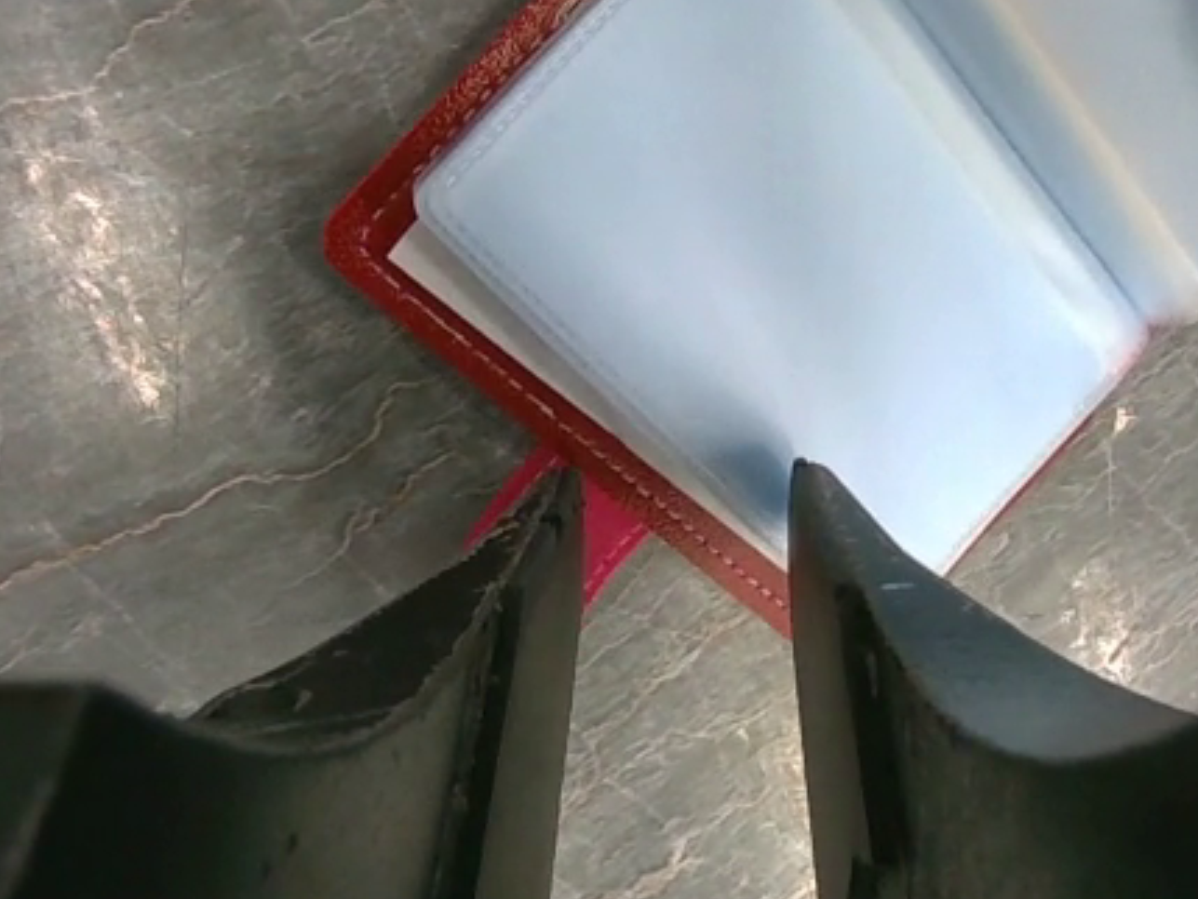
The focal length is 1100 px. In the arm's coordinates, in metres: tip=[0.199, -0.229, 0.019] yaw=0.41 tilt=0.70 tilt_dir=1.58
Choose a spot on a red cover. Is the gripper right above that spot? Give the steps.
Red cover: pixel (375, 216)
Spot straight below the gripper: (672, 489)
Gap right in the picture ≈ -0.037 m
Gap up in the picture ≈ 0.040 m
Picture right, in the arm's axes = (cos(yaw), sin(yaw)) = (cos(0.41), sin(0.41)) = (0.917, 0.399)
Picture up, in the arm's axes = (-sin(yaw), cos(yaw)) = (-0.399, 0.917)
Move = gap right · picture right + gap up · picture up = -0.037 · (0.917, 0.399) + 0.040 · (-0.399, 0.917) = (-0.050, 0.022) m
Goal = tip + move = (0.199, -0.229) + (-0.050, 0.022) = (0.149, -0.207) m
Distance to move = √((-0.050)² + 0.022²) = 0.055 m
Lined up (within 0.02 m)? 0.055 ≥ 0.02, so no
